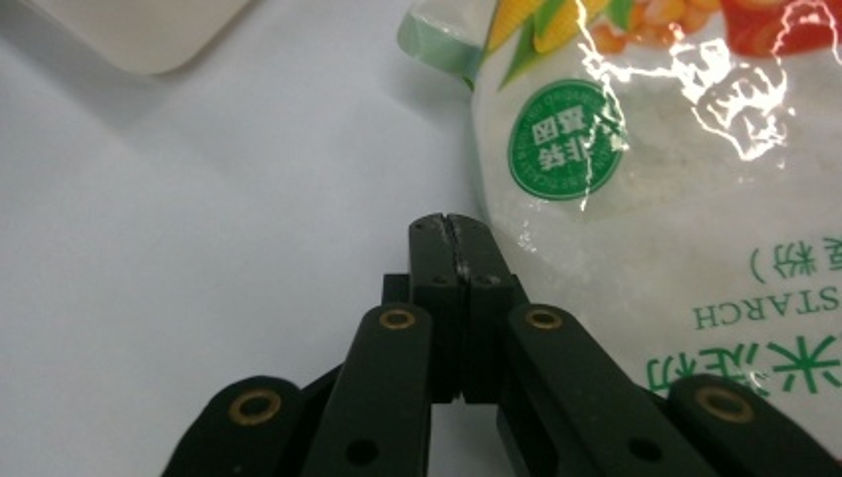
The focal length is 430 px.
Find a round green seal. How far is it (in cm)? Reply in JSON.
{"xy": [568, 134], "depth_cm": 11.5}
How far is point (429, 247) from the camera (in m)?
0.091
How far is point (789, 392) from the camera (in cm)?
9.6
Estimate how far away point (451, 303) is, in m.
0.079
